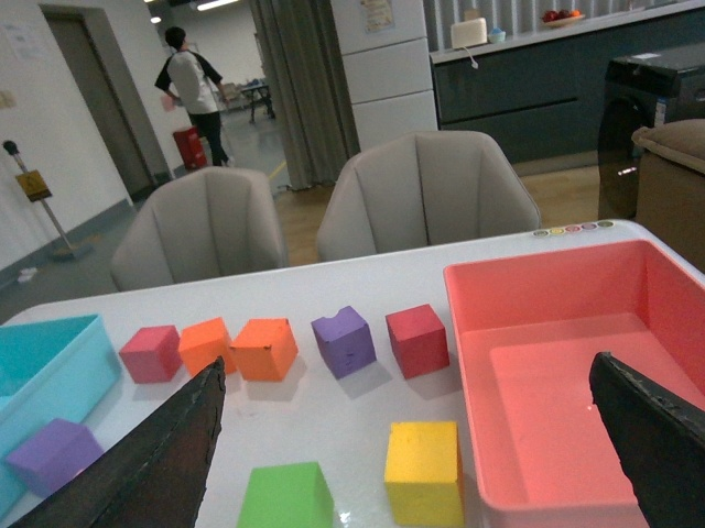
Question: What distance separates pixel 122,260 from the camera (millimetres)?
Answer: 1091 millimetres

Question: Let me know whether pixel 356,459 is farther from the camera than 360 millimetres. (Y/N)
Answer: Y

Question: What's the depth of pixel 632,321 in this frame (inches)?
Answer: 21.3 inches

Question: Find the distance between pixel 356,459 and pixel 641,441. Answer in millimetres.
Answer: 410 millimetres

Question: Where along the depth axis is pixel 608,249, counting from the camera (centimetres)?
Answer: 52.1 centimetres

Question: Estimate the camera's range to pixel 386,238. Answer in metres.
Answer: 1.037 metres

